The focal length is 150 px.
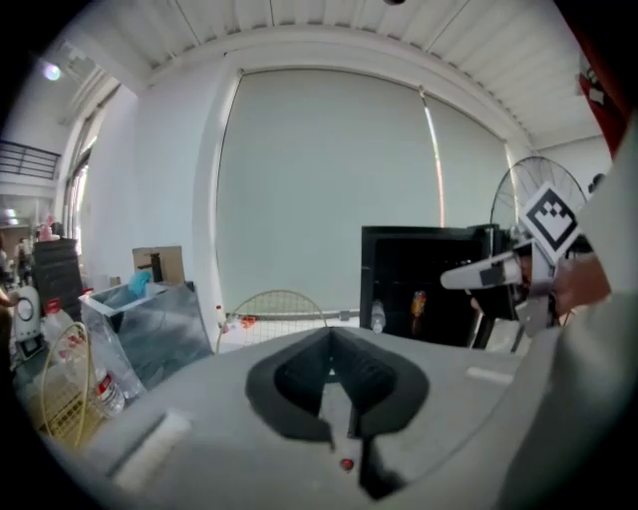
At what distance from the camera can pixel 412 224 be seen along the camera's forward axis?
1.02 meters

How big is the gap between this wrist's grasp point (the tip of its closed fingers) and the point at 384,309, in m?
0.65

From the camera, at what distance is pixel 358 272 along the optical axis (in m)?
1.01

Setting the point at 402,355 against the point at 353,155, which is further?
the point at 353,155

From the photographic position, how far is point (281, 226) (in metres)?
0.95

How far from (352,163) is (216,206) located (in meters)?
0.99

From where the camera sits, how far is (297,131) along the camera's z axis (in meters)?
0.89

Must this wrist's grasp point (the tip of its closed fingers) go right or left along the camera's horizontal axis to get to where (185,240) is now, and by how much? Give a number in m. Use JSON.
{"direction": "left", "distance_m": 0.823}

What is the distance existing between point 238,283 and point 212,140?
104.8 cm

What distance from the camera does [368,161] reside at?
94.6 centimetres

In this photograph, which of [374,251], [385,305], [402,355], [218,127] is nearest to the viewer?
[402,355]

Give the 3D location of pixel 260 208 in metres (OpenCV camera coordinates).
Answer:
(-0.430, -0.291, 0.928)

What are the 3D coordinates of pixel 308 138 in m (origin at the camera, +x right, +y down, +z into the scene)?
(-0.121, -0.790, 0.898)

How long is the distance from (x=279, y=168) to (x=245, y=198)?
0.30 metres

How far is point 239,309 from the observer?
0.98m

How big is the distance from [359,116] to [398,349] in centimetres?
139.9

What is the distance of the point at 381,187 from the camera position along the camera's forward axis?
3.189 ft

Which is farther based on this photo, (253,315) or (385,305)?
(253,315)

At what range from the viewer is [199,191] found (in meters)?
0.74

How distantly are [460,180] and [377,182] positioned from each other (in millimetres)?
888

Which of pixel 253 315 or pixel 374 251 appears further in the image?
pixel 253 315

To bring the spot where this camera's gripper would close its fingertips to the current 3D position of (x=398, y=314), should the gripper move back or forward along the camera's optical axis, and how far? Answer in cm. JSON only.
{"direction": "forward", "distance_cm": 52.6}

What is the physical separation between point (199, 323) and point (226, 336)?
0.670 feet

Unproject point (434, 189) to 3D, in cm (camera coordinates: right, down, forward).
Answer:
(87.0, -50.7, 101.1)

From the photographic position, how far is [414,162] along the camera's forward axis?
97.6 centimetres

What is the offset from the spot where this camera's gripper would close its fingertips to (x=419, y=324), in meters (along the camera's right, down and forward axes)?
(0.426, 0.282, 0.490)

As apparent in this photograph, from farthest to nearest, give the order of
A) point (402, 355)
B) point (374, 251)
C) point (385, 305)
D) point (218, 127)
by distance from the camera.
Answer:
1. point (218, 127)
2. point (385, 305)
3. point (374, 251)
4. point (402, 355)
